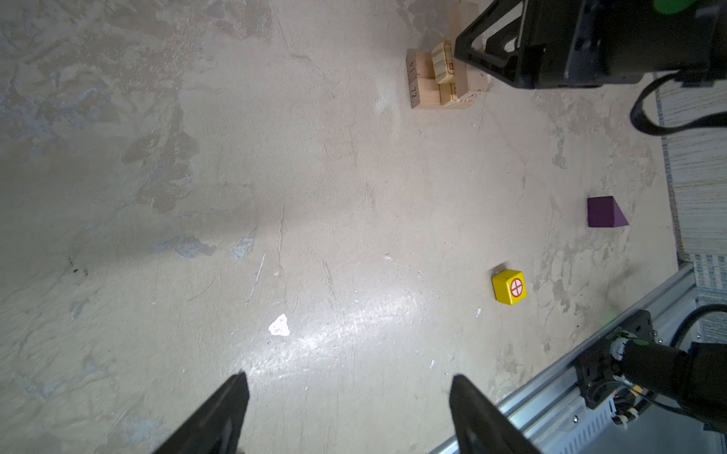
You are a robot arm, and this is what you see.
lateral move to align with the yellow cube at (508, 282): 7 inches to the right
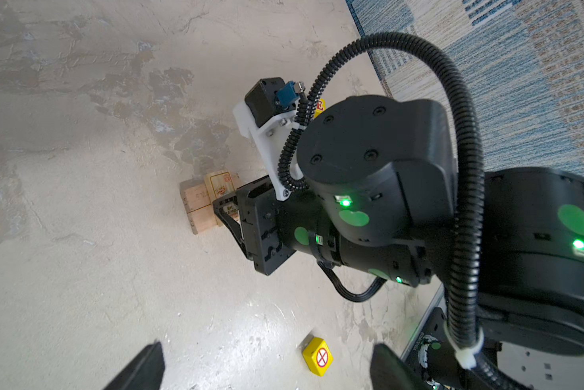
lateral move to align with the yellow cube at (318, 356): 3 inches to the right
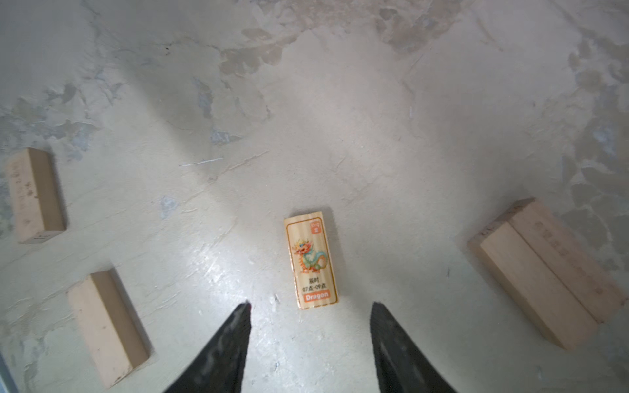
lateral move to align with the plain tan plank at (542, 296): 6 inches to the right
